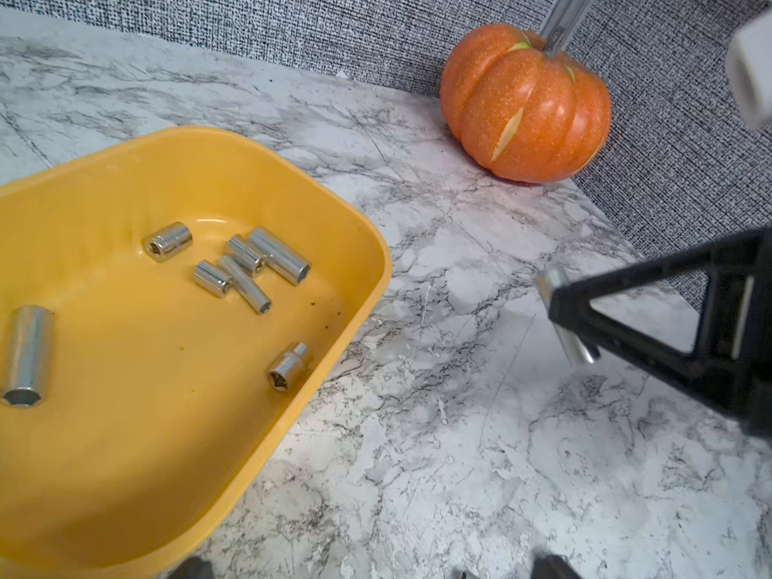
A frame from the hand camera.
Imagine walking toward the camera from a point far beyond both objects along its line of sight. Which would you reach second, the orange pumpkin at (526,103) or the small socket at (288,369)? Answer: the small socket
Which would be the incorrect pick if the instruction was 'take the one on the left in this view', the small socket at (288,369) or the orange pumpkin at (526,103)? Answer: the orange pumpkin
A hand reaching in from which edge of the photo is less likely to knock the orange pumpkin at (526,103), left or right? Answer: left
